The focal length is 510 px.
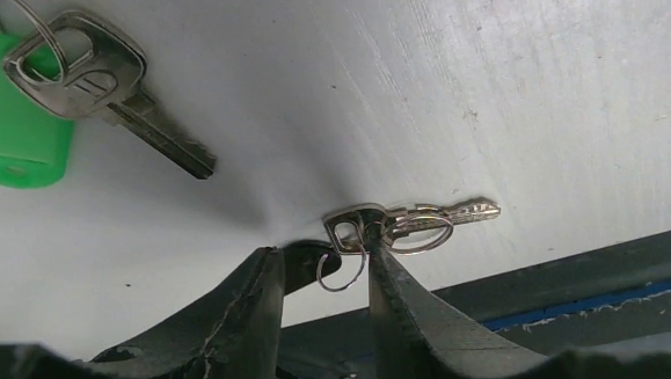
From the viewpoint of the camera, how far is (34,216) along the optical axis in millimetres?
144

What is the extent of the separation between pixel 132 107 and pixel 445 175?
0.277 feet

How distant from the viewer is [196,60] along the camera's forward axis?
10.5 cm

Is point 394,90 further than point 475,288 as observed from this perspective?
No

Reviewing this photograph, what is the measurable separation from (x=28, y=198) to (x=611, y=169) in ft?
0.548

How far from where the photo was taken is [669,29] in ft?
0.355

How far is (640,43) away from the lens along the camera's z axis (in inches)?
4.35

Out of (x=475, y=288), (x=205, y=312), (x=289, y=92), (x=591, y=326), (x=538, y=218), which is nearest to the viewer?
(x=205, y=312)

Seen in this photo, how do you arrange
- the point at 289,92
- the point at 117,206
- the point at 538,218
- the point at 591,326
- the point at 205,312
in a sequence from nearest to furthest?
the point at 205,312 → the point at 289,92 → the point at 117,206 → the point at 538,218 → the point at 591,326

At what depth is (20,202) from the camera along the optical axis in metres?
0.138

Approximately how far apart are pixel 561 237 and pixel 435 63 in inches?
3.97

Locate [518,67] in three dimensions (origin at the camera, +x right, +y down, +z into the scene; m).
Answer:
(0.041, -0.027, 0.114)

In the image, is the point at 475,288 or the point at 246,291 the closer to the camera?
the point at 246,291

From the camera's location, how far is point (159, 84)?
0.357 ft

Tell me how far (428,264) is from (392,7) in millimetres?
113

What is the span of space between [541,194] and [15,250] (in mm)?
167

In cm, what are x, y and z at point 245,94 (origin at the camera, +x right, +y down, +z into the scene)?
(-2.0, -2.1, 11.4)

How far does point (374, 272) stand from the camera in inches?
4.96

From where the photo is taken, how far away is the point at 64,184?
5.25 inches

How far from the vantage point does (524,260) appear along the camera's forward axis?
7.59 inches

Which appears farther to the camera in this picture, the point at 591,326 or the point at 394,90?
the point at 591,326

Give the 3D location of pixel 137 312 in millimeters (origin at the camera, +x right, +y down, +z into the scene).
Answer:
(-80, 49, 200)

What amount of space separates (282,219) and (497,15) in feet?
0.280
